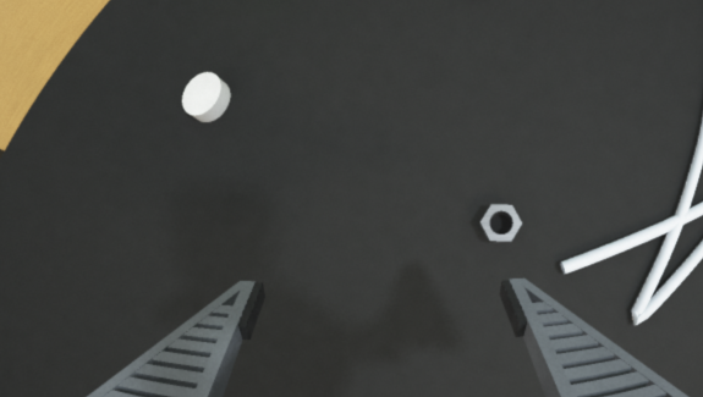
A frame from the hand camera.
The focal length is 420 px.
Out of the cap @ 206,97 and the nut @ 505,211, which one is the farther away?
the cap
Tell me the distance from the viewpoint to point 128,358.
about 8.6 inches
Assess if point 335,257 is at a larger distance from the camera than point 127,92. Answer yes or no.
no
